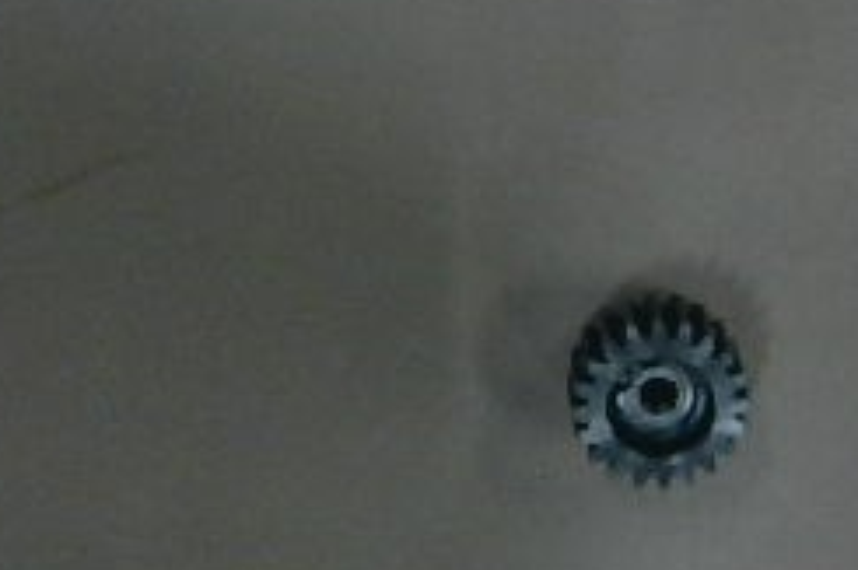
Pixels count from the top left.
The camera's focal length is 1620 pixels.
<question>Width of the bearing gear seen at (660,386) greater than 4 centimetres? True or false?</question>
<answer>false</answer>
